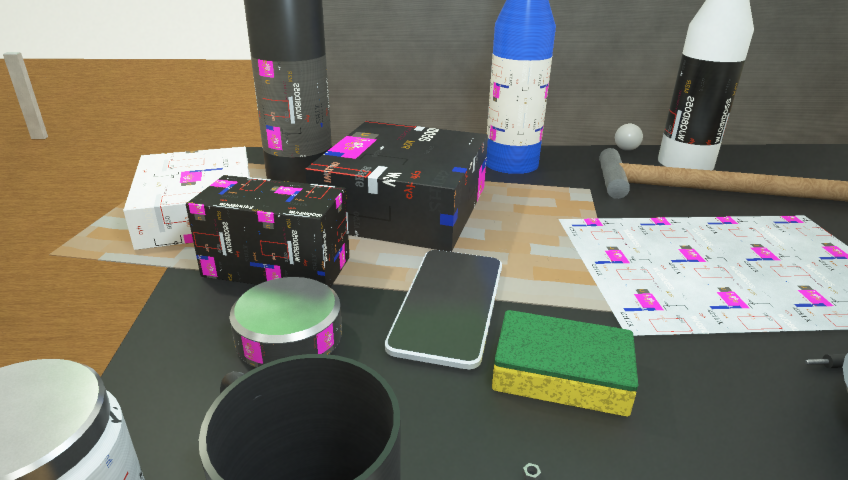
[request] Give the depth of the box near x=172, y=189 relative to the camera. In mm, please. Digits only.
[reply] 598
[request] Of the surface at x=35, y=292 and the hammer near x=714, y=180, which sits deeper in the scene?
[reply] surface at x=35, y=292
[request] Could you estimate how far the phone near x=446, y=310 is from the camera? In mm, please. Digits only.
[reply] 485
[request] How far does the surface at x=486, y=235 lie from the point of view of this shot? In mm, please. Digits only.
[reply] 618
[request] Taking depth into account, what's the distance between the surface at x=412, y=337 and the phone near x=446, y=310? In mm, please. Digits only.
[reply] 46
